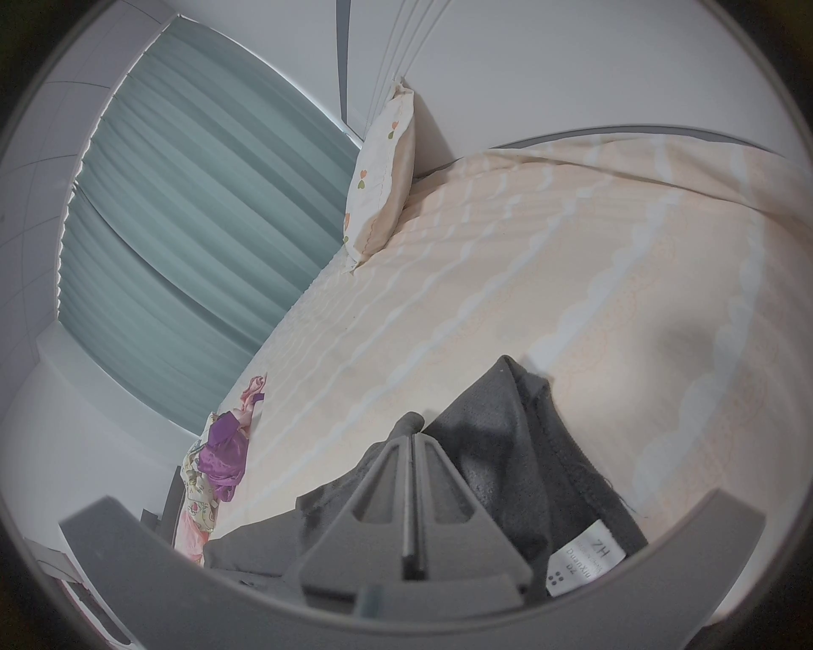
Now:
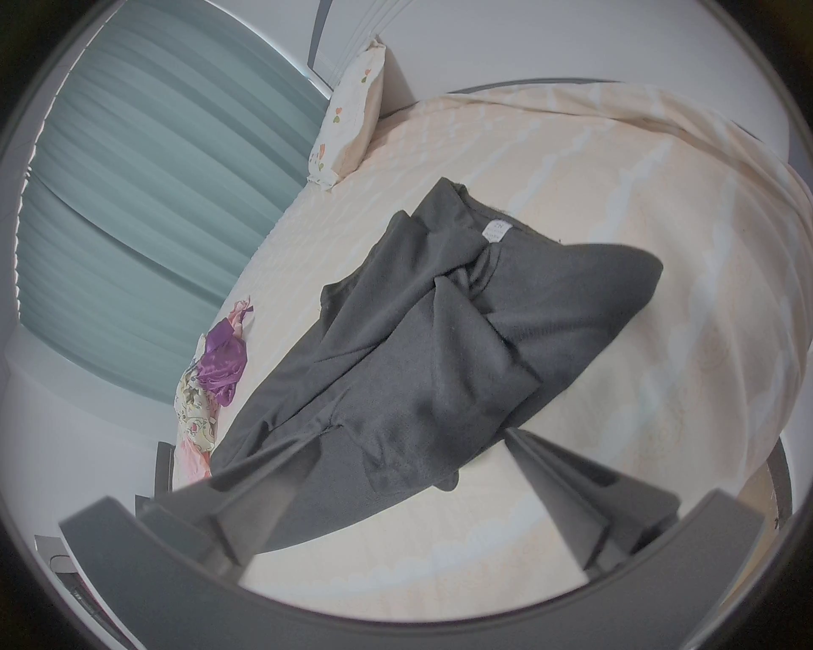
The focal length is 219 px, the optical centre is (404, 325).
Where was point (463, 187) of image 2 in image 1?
[540, 381]
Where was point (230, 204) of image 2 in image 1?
[269, 256]
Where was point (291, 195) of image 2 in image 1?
[327, 255]
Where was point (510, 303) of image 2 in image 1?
out of view
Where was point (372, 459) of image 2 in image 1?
out of view
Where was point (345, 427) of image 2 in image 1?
out of view
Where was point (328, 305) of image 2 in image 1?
[306, 516]
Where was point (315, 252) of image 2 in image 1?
[321, 369]
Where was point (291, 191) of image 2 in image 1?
[329, 248]
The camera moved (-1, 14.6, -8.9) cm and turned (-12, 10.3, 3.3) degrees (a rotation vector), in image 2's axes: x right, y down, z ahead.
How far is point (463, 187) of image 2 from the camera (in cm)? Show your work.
Same point in image 1: (540, 381)
Lens distortion: too large to triangulate
Depth by eye: about 20.1 cm
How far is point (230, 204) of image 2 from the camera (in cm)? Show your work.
Same point in image 1: (269, 256)
Lens distortion: too large to triangulate
Depth by eye: about 106.1 cm
